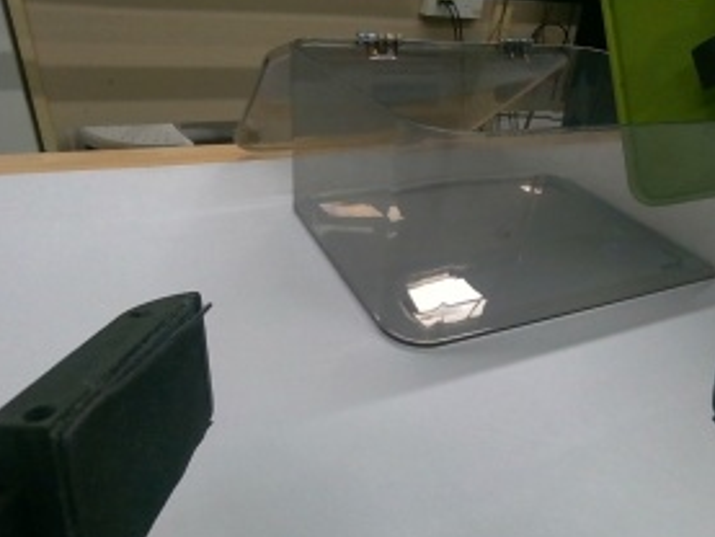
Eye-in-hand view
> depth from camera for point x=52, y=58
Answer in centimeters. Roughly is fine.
121 centimeters or so.
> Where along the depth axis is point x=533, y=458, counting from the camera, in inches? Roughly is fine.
Roughly 8 inches from the viewpoint.
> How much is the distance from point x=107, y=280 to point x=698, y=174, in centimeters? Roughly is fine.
Roughly 29 centimeters.
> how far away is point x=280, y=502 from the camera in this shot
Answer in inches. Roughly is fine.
The camera is 7 inches from point x=280, y=502.
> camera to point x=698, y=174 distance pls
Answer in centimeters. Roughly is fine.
Around 26 centimeters.
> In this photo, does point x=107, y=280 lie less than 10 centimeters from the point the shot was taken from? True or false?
False.
